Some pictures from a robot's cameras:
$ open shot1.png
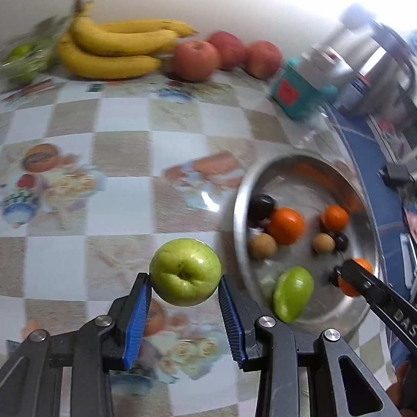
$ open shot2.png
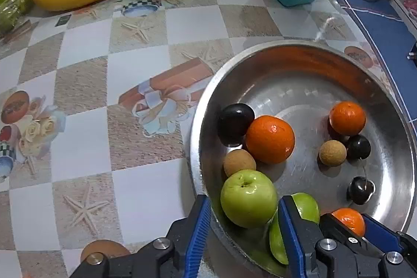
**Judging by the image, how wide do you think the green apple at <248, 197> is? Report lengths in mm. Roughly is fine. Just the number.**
40

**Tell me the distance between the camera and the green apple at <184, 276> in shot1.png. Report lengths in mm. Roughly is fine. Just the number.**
97

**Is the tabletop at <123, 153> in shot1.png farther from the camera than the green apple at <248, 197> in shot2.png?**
yes

